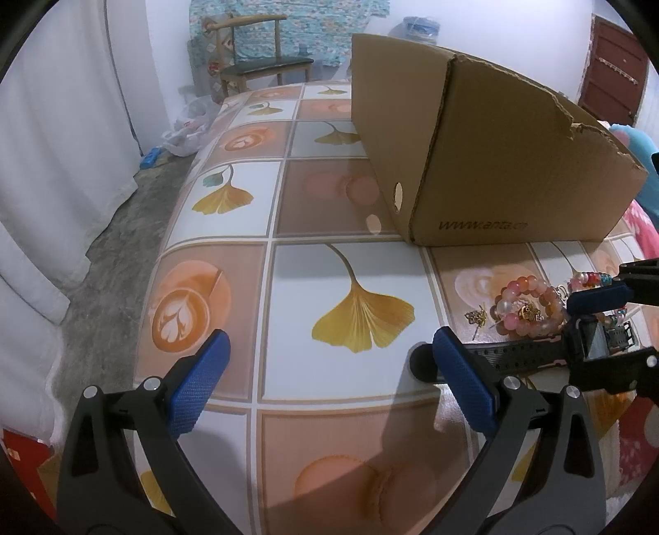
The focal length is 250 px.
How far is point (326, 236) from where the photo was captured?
0.159 metres

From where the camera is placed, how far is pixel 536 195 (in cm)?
11.7

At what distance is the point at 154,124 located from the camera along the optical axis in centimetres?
103.3

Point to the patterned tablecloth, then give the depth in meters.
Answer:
(330, 206), 0.176 meters

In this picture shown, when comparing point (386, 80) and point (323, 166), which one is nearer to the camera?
point (386, 80)

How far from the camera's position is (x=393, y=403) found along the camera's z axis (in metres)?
0.101

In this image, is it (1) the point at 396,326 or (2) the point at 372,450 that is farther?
(1) the point at 396,326

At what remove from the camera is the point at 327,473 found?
3.20 inches

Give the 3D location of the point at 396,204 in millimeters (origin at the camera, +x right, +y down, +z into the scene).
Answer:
(42, -38, 157)

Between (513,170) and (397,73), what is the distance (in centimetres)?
8.5

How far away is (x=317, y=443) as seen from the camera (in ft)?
0.296

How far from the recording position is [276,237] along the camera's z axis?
15.7 centimetres

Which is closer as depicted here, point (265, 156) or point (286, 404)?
point (286, 404)

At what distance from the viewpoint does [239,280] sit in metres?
0.138

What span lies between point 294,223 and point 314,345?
0.083 metres

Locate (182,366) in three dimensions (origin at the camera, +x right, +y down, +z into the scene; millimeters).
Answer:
(-56, 39, 77)

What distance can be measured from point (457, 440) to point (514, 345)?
0.210 feet

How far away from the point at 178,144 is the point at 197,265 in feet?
4.197
